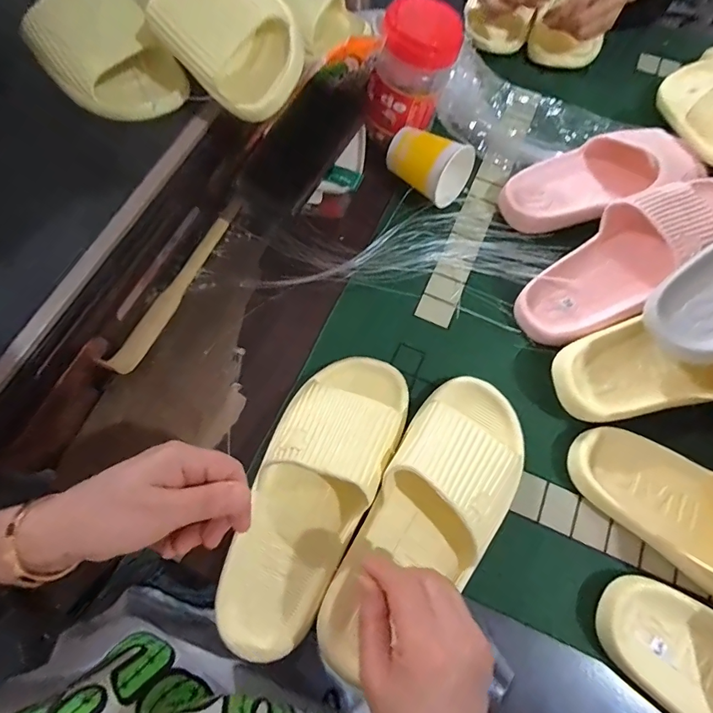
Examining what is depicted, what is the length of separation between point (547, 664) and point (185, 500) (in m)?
0.33

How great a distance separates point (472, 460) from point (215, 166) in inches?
15.97

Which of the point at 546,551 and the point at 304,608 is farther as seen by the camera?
the point at 546,551

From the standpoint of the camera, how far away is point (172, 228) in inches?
17.86

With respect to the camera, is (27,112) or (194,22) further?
(27,112)

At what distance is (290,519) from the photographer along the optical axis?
378mm

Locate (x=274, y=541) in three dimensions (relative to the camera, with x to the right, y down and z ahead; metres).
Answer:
(-0.070, 0.158, 0.372)

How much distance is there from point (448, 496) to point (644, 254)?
13.12 inches

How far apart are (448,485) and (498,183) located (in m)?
0.40

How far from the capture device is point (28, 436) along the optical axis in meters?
0.40

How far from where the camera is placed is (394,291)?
0.49 meters

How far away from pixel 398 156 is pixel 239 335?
0.917 feet

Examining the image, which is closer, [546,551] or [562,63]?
[546,551]

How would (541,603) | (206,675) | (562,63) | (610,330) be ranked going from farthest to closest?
(562,63) > (610,330) > (541,603) > (206,675)

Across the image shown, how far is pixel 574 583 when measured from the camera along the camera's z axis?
38.3 centimetres

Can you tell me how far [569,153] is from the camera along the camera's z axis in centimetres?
53.4

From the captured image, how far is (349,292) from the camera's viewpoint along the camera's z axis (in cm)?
48.3

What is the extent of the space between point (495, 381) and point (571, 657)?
245 millimetres

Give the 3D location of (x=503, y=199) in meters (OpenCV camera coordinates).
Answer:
(0.177, -0.188, 0.525)

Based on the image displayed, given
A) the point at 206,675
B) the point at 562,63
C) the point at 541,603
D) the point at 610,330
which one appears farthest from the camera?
the point at 562,63

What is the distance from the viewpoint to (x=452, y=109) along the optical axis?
0.54m

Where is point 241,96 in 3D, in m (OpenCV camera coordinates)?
(-0.107, -0.241, 0.404)

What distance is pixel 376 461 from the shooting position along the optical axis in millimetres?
360
